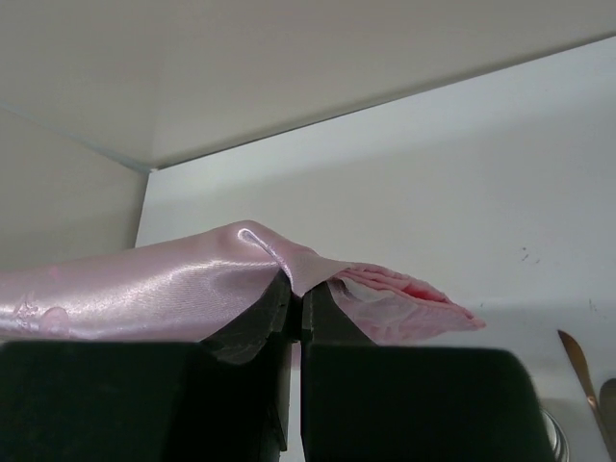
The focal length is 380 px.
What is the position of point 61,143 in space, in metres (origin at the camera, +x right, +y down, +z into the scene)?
(-0.538, -0.177, 0.786)

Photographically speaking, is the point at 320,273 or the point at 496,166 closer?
the point at 320,273

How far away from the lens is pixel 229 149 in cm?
83.4

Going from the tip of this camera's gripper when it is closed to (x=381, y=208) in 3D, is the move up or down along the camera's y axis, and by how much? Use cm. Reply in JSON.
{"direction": "up", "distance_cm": 5.0}

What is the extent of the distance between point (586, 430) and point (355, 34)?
552 mm

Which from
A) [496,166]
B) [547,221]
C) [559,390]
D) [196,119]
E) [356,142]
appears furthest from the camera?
[196,119]

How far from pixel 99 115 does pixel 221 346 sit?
0.796m

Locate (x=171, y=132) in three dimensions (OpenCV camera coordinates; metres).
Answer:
(-0.300, -0.198, 0.779)

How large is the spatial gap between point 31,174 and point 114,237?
20.6 centimetres

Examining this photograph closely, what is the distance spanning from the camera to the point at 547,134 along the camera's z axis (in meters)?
0.514

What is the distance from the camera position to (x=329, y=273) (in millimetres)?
131

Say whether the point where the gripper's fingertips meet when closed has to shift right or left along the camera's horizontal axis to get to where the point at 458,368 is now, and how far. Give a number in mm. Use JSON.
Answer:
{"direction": "right", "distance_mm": 18}

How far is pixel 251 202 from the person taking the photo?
0.748 m

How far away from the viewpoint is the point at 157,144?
32.72 inches

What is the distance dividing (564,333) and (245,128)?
62.9 centimetres

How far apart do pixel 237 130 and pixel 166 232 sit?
0.288 m

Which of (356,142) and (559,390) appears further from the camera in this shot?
(356,142)

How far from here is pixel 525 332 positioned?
0.452m

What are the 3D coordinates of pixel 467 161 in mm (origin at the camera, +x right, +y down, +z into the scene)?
(223, -99, 557)

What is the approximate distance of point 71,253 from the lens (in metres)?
0.782

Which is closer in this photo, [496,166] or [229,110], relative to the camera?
[496,166]

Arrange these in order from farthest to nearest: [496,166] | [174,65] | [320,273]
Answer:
[174,65], [496,166], [320,273]

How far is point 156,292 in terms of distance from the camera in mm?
187

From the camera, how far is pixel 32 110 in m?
0.709

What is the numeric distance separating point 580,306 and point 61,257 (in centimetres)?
89.2

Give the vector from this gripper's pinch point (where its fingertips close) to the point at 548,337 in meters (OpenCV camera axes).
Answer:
(0.279, 0.110, 0.291)

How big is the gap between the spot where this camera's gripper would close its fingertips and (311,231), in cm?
50.4
